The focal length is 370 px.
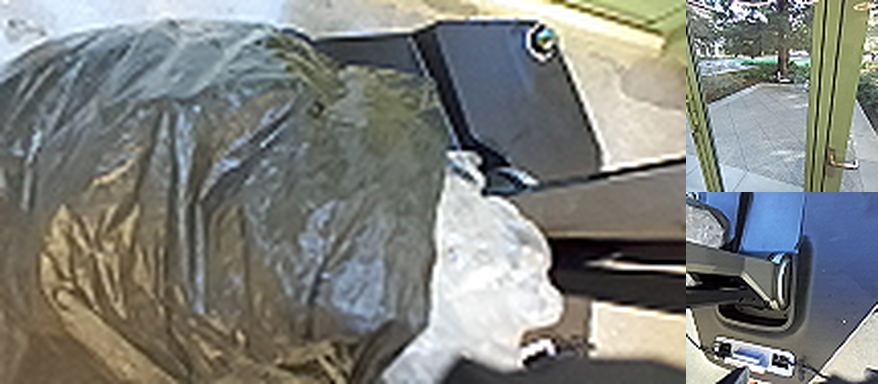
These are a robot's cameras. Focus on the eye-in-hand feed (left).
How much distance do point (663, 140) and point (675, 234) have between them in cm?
110.5

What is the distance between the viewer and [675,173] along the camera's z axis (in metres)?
0.21

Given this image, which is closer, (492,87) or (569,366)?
(569,366)

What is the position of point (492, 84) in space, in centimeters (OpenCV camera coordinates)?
(22.2, -16.2, 55.1)

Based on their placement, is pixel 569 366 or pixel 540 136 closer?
pixel 569 366

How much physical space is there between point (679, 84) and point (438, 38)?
1003 millimetres

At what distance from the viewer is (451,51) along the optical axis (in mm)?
548

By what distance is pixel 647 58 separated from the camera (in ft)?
3.47

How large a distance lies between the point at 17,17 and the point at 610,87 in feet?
4.37

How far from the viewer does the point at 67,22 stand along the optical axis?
2.106 ft

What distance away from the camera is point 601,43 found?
3.342 feet

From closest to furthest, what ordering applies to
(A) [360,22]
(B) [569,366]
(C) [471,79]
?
(B) [569,366], (C) [471,79], (A) [360,22]

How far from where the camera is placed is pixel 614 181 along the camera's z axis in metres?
0.23

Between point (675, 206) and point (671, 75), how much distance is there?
121.1 centimetres

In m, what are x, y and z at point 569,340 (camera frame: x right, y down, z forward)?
(0.328, 0.216, 0.535)

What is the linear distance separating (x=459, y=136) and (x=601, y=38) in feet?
2.66

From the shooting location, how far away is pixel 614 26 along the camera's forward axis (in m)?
1.03

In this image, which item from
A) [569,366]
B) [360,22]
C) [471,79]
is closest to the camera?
[569,366]

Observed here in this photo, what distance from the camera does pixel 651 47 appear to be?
1070mm

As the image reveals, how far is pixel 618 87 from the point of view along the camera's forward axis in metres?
1.02

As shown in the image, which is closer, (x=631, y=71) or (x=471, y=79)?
(x=471, y=79)

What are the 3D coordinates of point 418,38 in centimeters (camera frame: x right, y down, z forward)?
(11.8, -24.0, 57.7)

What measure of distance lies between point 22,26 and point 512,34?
0.80 metres
